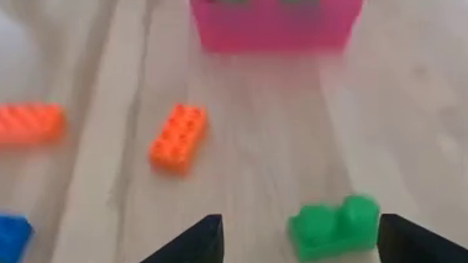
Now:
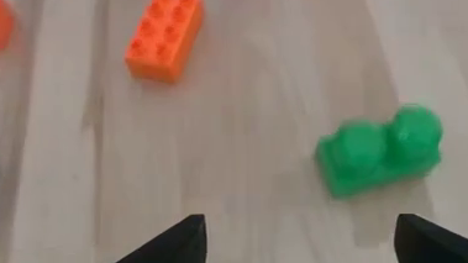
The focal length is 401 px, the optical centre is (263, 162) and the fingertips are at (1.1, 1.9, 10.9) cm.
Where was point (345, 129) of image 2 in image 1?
[305, 209]
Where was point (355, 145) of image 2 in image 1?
[312, 220]
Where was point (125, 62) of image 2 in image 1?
[147, 158]
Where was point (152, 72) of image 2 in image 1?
[167, 166]
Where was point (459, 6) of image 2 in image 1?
[401, 126]
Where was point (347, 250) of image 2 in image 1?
out of view
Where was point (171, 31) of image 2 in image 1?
[183, 137]
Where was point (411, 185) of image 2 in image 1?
[360, 257]
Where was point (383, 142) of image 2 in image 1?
[335, 220]
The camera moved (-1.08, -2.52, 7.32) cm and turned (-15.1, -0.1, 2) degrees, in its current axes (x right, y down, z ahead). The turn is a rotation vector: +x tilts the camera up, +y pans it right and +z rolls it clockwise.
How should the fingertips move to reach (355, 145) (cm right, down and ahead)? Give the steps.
In image 1: (312, 220)
Lens distortion: small
With the camera's turn undone = (312, 220) rotated by (15.1, 0.1, -2) degrees = (313, 112)
Parallax in x = 313 - 355 = -42 px
Pixels from centre = 313 - 263 = 50 px
Depth = (focal length · move right - pixels from centre · move ahead) / parallax = (401 · (-1.08) - 50 · 7.32) / (-42) = (-433.08 - 366) / (-42) = -799.08 / (-42) = 19.0 cm
Right of the camera = (x - centre x) · depth / focal length = (355 - 263) · 19.0 / 401 = 4.4 cm
Down from the camera = (y - centre y) · depth / focal length = (145 - 162) · 19.0 / 401 = -0.8 cm
Offset = (right, down, depth) - fingertips = (4.4, -0.8, 19.0) - (1.1, 1.9, 10.9) = (3.3, -2.7, 8.1) cm
Between the fingers? no
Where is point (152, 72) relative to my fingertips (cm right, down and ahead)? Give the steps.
In image 1: (167, 166)
Lens distortion: small, but the point shifts too little to triangulate reliably
Depth ≈ 25.1 cm
Right of the camera = (x - centre x) · depth / focal length = (152 - 263) · 25.1 / 401 = -6.9 cm
Down from the camera = (y - centre y) · depth / focal length = (72 - 162) · 25.1 / 401 = -5.6 cm
Offset = (right, down, depth) - fingertips = (-6.9, -5.6, 25.1) - (1.1, 1.9, 10.9) = (-8.0, -7.5, 14.2) cm
Between the fingers? no
